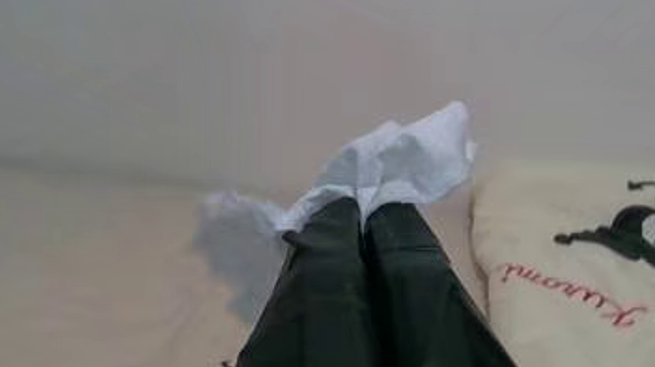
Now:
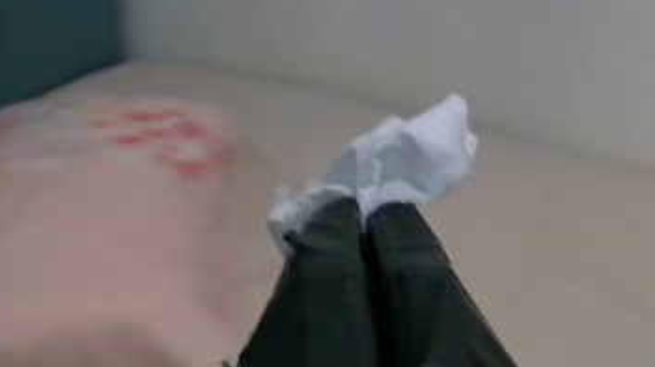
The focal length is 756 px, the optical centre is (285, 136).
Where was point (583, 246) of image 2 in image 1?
[224, 330]
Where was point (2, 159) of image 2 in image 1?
out of view
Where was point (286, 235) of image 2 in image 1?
on the gripper
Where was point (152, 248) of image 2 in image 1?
out of view
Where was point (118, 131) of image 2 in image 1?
out of view
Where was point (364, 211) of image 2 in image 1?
on the gripper
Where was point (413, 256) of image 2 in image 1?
on the gripper
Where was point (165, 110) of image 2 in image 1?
out of view
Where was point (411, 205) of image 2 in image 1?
on the gripper
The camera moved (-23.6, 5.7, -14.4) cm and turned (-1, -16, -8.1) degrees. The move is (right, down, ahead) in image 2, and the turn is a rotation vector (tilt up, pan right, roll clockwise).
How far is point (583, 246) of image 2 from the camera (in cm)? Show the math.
Same point in image 1: (224, 330)
Lens distortion: small
Corrected for the turn = (224, 330) rotated by (1, 16, 8.1) degrees = (410, 323)
Disparity in x = 410 - 583 = -173 px
Pixels from centre = 410 - 285 = 125 px
Depth = (focal length * move right - pixels from centre * move ahead) / disparity = (756 * (-23.6) - 125 * (-14.4)) / (-173) = (-17841.6 - (-1800)) / (-173) = -16041.6 / (-173) = 92.7 cm
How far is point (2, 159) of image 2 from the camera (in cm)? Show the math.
Same point in image 1: out of view, so can't triangulate
Depth ≈ 79.6 cm
